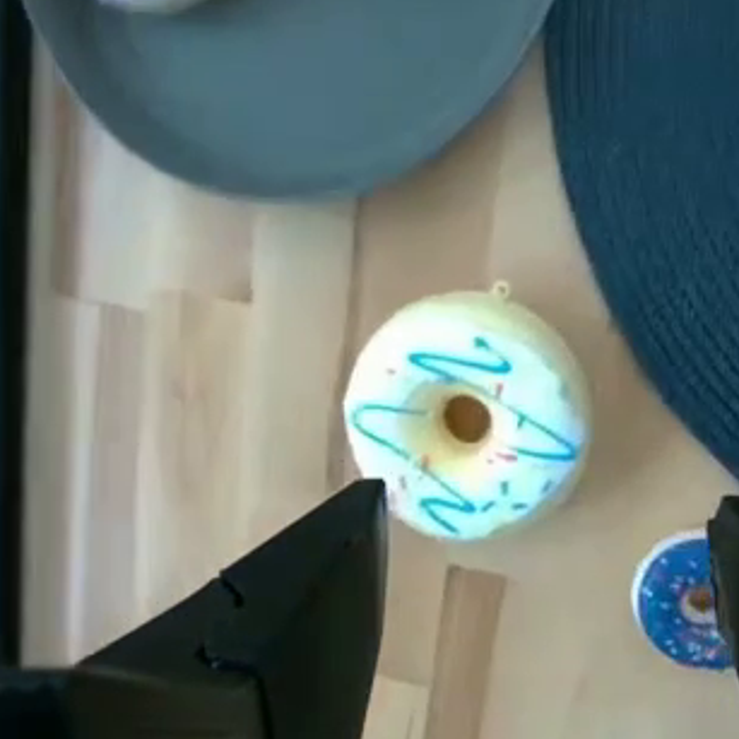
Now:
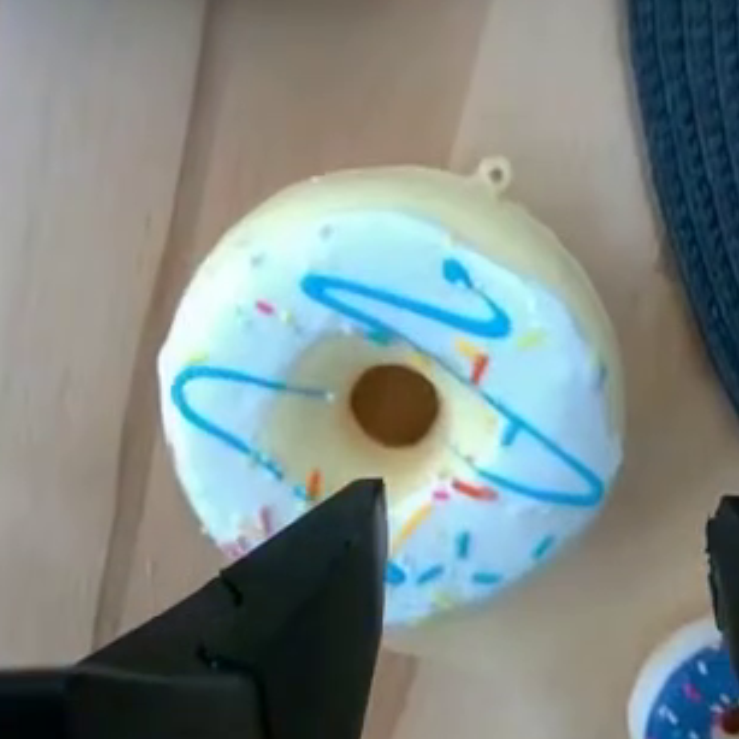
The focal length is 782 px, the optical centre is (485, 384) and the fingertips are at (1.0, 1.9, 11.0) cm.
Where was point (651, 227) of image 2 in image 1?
[602, 305]
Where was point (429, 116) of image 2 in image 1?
[472, 263]
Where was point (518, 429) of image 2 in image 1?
[523, 421]
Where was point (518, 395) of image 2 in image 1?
[521, 403]
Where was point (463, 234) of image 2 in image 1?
[483, 323]
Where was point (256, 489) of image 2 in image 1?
[396, 467]
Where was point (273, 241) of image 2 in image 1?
[392, 338]
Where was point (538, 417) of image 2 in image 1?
[532, 413]
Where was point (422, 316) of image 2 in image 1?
[467, 367]
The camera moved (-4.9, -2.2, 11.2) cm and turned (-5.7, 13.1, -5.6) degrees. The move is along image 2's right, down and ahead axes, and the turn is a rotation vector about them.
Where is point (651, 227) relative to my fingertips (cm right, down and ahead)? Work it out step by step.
Same point in image 1: (602, 305)
Lens distortion: small
Corrected for the turn = (602, 305) rotated by (5.7, -13.1, 5.6) degrees = (434, 229)
Parallax in x = 434 - 651 = -217 px
Pixels from centre = 434 - 485 = -51 px
Depth = (focal length * move right - pixels from centre * move ahead) / parallax = (782 * (-4.9) - (-51) * 11.2) / (-217) = (-3831.8 - (-571.2)) / (-217) = -3260.6 / (-217) = 15.0 cm
Right of the camera = (x - centre x) * depth / focal length = (651 - 485) * 15.0 / 782 = 3.2 cm
Down from the camera = (y - centre y) * depth / focal length = (227 - 384) * 15.0 / 782 = -3.0 cm
Offset = (right, down, depth) - fingertips = (3.2, -3.0, 15.0) - (1.0, 1.9, 11.0) = (2.2, -4.9, 4.0) cm
Is that point where the fingertips would close? no
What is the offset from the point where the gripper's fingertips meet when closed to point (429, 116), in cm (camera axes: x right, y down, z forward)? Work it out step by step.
Same point in image 1: (472, 263)
Lens distortion: small
Corrected for the turn = (472, 263) rotated by (5.7, -13.1, 5.6) degrees = (304, 167)
Parallax in x = 304 - 429 = -125 px
Pixels from centre = 304 - 485 = -181 px
Depth = (focal length * move right - pixels from centre * move ahead) / parallax = (782 * (-4.9) - (-181) * 11.2) / (-125) = (-3831.8 - (-2027.2)) / (-125) = -1804.6 / (-125) = 14.4 cm
Right of the camera = (x - centre x) * depth / focal length = (429 - 485) * 14.4 / 782 = -1.0 cm
Down from the camera = (y - centre y) * depth / focal length = (116 - 384) * 14.4 / 782 = -4.9 cm
Offset = (right, down, depth) - fingertips = (-1.0, -4.9, 14.4) - (1.0, 1.9, 11.0) = (-2.0, -6.8, 3.4) cm
Is that point where the fingertips would close? no
